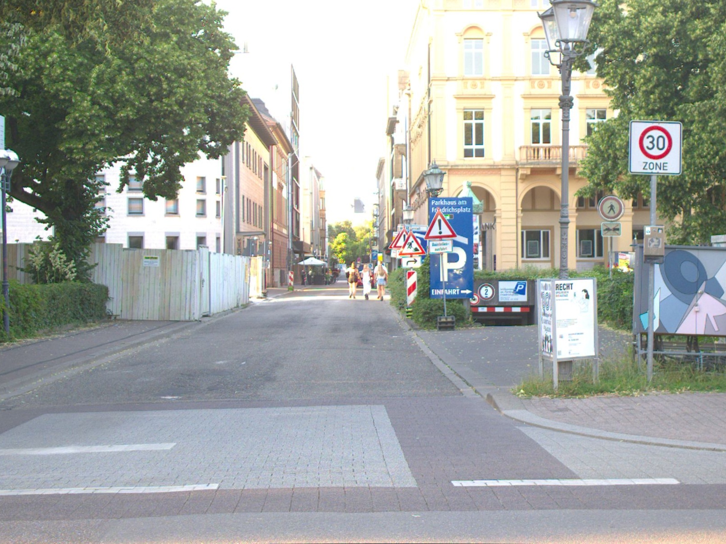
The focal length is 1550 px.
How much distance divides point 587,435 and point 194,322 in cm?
2882

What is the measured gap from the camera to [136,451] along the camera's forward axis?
41.7 feet

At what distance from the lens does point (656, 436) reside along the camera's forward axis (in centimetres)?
1347

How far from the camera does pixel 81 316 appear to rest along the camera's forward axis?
1480 inches

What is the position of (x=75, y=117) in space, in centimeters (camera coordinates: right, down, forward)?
(-760, -406, 4121)

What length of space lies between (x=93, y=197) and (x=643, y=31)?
19428mm

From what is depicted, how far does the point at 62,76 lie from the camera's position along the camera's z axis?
123ft

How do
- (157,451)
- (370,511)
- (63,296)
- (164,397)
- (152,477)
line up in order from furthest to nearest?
(63,296), (164,397), (157,451), (152,477), (370,511)

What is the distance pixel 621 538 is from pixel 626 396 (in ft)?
28.3

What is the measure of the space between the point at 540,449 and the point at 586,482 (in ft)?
6.23

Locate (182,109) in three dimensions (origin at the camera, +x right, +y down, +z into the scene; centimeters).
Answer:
(-445, -396, 3829)

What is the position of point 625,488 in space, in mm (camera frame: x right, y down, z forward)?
(1715, 1410, 10154)

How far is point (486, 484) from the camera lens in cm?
1035

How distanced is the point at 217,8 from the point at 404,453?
31.9m

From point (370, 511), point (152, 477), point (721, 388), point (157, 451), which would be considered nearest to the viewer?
point (370, 511)

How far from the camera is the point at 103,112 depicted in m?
37.2

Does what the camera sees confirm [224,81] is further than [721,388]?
Yes

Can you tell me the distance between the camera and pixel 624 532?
8.32m

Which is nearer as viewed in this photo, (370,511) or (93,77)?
(370,511)

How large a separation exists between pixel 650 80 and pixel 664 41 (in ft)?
4.37

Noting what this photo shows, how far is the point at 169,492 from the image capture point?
10190 millimetres

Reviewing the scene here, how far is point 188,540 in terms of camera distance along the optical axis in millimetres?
8155

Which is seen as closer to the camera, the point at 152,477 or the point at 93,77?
the point at 152,477
